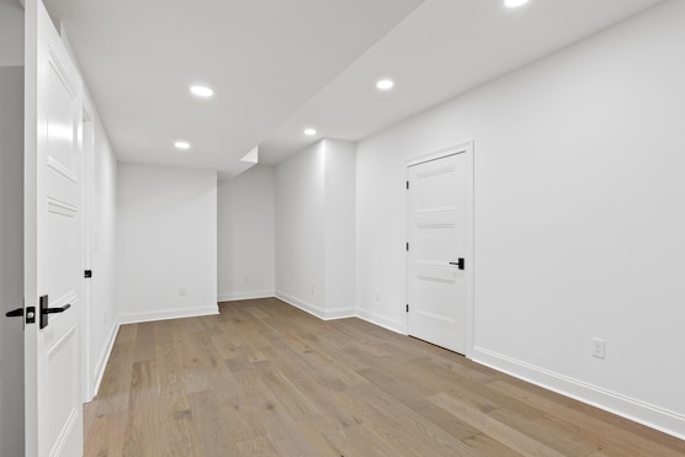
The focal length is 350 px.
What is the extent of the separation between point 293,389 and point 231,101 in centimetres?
229

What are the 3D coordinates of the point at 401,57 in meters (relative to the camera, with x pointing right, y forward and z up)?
(0.46, 2.79, 1.32)

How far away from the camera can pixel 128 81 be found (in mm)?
2493

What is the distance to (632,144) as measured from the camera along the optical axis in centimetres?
227

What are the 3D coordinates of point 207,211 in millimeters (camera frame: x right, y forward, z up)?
(-2074, 5555, 255)

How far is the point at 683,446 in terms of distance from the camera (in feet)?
6.19

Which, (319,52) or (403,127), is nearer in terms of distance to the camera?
(319,52)

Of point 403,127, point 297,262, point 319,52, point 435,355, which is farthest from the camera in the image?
point 297,262

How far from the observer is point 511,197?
3025 mm

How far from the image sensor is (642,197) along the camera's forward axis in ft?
7.26

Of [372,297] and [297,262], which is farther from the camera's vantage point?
[297,262]

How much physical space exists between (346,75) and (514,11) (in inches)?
53.9

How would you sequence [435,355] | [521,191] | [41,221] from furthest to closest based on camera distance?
[435,355] → [521,191] → [41,221]

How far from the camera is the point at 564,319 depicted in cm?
259

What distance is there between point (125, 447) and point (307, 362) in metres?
1.59

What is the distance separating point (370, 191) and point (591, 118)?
2.86 meters

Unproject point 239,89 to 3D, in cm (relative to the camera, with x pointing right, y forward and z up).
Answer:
(-72, 257, 98)

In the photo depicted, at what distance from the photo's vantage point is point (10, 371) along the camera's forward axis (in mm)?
1644

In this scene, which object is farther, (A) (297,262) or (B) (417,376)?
(A) (297,262)

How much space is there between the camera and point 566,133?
2.65 metres

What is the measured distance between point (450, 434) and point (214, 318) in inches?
159

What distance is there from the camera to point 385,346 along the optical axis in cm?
379

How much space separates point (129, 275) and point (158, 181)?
139 cm
